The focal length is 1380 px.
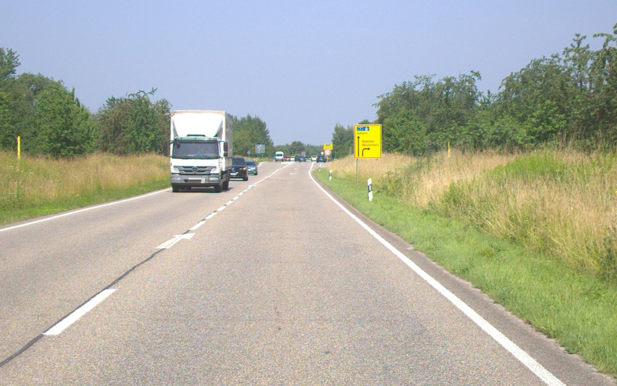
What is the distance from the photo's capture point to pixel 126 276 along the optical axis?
17487mm

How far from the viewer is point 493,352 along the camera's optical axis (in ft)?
36.4

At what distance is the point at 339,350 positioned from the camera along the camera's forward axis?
11.1 meters

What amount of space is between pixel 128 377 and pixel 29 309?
442 cm

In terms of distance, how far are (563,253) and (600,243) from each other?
3176 mm

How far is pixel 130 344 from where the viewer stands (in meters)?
11.3

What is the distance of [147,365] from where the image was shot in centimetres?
1030

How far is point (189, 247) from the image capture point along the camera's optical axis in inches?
902

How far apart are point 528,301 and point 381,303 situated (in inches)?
63.3

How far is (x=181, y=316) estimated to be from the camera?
13.3 m

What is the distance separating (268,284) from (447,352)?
5589 mm

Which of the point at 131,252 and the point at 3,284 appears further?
the point at 131,252

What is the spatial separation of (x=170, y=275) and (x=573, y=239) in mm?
6823

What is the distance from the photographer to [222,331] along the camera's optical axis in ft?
39.9

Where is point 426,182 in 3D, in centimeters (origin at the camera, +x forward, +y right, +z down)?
(4972, 426, -39)

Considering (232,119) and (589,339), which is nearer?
(589,339)

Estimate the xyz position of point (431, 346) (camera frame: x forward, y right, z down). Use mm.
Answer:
(11358, 1018, 1255)

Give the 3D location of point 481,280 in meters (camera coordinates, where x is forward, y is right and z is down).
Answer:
(17.35, 2.19, 1.09)

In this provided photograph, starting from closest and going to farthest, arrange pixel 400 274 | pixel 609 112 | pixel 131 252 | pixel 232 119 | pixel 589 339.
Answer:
pixel 589 339, pixel 400 274, pixel 131 252, pixel 232 119, pixel 609 112

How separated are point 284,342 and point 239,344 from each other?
0.38 metres

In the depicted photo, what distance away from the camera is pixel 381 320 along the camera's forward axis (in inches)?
520

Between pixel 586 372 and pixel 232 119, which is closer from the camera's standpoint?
pixel 586 372

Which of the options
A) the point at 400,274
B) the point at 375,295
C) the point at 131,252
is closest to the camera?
the point at 375,295
